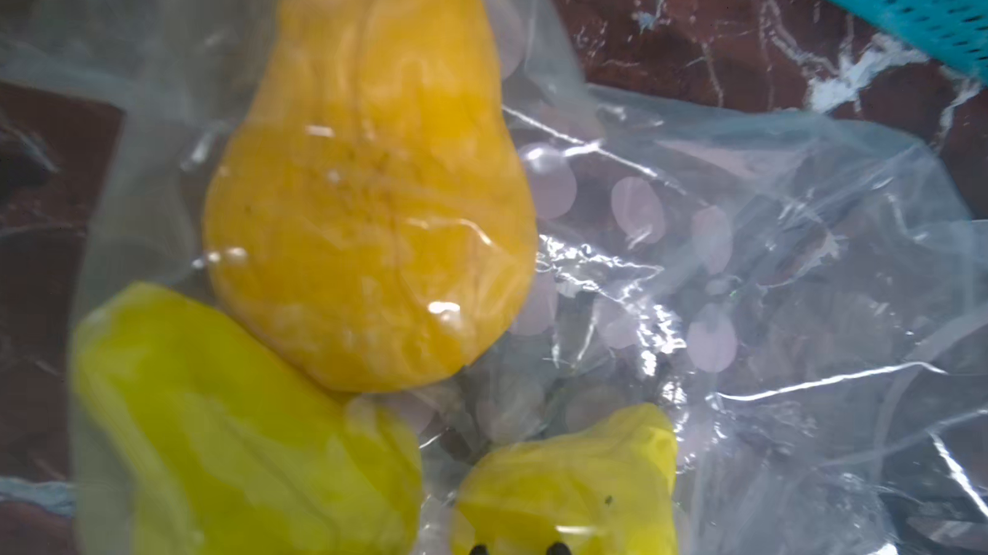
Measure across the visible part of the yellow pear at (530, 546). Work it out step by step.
Actual size ≈ 6.1 cm
Edge pixels: (452, 550), (677, 540)
Apparent size = √((677 − 452)² + (550 − 540)²) = 225 px
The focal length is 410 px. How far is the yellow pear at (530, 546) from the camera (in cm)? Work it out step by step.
Distance = focal length × actual size ÷ apparent size = 410 × 6.1 ÷ 225 = 11.1 cm
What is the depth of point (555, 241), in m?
0.153
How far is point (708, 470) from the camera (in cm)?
19.5
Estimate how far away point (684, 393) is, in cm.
18.4
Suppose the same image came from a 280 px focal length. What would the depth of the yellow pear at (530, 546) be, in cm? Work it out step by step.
Distance = focal length × actual size ÷ apparent size = 280 × 6.1 ÷ 225 = 7.6 cm
